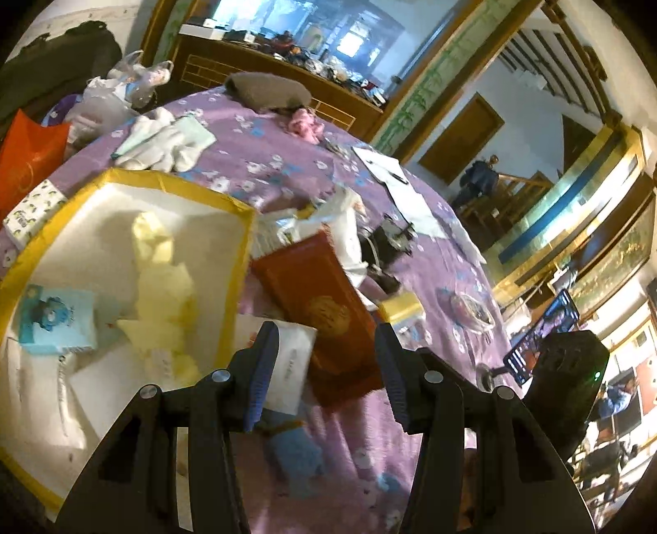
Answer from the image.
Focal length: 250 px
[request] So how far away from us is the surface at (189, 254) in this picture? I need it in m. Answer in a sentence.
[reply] The surface at (189, 254) has a depth from the camera of 0.217 m.
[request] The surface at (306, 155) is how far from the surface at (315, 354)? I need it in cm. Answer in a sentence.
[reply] The actual distance between the surface at (315, 354) and the surface at (306, 155) is close to 39.2 cm.
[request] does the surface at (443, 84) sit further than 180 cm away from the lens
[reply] No.
